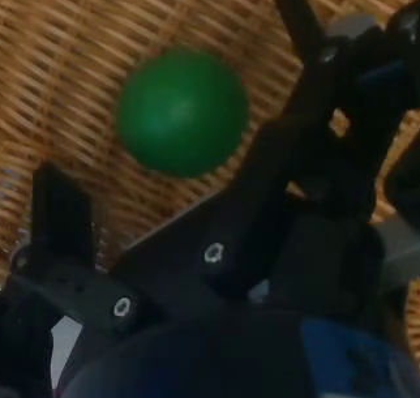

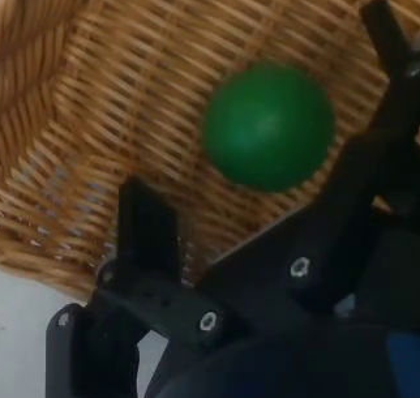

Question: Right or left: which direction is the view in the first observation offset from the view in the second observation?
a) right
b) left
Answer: a

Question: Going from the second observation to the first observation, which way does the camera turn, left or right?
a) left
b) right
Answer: b

